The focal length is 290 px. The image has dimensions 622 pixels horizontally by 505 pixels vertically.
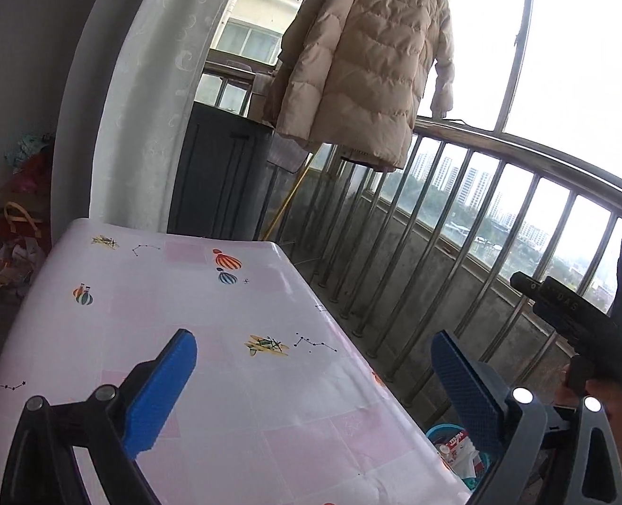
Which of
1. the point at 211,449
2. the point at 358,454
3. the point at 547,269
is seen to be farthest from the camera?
the point at 547,269

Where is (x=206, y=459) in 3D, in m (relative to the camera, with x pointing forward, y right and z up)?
(0.231, -0.109, -0.216)

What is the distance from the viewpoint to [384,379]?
1091 mm

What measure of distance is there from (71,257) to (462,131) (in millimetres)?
1239

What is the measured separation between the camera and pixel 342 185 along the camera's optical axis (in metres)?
1.683

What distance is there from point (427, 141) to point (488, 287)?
2.230 ft

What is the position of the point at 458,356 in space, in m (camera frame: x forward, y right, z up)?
(0.085, 0.050, -0.036)

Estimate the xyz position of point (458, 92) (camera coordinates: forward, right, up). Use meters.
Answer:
(1.155, 0.739, 0.802)

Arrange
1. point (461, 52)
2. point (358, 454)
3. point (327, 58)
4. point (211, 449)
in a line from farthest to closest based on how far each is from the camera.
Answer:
point (461, 52) → point (327, 58) → point (358, 454) → point (211, 449)

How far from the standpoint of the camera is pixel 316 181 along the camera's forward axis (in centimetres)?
181.0

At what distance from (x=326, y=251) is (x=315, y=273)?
0.163 m

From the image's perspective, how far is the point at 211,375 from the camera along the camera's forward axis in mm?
341

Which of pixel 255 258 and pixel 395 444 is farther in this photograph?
pixel 255 258

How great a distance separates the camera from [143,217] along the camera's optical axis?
2.788 feet

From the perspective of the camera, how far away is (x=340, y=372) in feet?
1.399

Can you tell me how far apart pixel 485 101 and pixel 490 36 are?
0.423 meters

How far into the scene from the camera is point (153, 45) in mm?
584

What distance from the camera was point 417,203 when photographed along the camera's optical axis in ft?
3.663

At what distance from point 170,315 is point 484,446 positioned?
1.471 ft

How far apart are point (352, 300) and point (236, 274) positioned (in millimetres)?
944

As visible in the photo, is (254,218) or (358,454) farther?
(254,218)

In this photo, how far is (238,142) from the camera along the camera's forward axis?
3.178 ft

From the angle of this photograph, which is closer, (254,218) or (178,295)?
(178,295)
